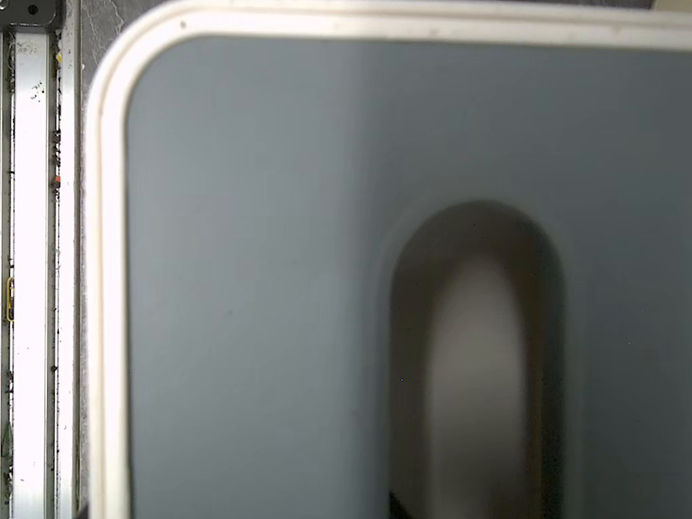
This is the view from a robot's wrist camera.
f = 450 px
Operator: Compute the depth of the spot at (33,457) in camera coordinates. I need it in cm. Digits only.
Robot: 26.5
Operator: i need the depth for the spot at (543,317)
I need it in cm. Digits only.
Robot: 8.2
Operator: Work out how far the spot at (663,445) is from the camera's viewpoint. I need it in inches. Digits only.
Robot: 3.4
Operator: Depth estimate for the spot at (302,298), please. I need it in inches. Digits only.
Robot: 2.7
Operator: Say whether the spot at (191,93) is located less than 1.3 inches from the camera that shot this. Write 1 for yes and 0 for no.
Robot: 0
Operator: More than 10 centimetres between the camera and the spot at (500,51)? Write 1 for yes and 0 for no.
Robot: 0
